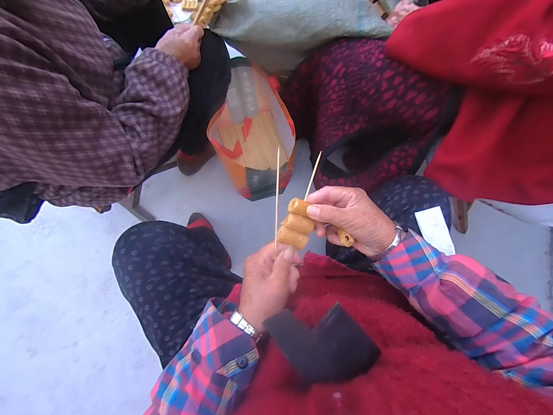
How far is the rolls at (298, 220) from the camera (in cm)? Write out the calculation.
Endpoints: (305, 201), (287, 245)
Real span ≈ 6.2 cm
Span in pixels = sqrt((305 - 287)^2 + (245 - 201)^2) = 48 px
Focal length ≈ 230 px
Distance from the camera = focal length * real span / span in pixels = 230 * 6.2 / 48 = 29.7 cm
